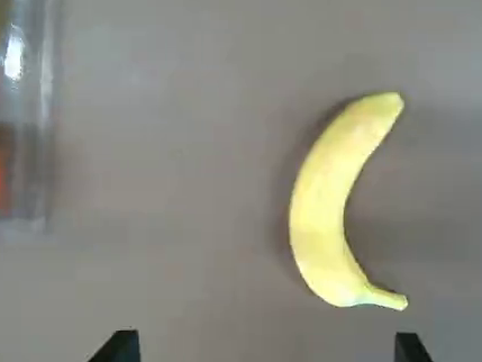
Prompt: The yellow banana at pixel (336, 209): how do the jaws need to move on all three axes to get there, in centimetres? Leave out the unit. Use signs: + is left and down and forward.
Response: -3.7, -2.1, 16.7

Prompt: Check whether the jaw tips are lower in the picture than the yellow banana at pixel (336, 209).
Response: yes

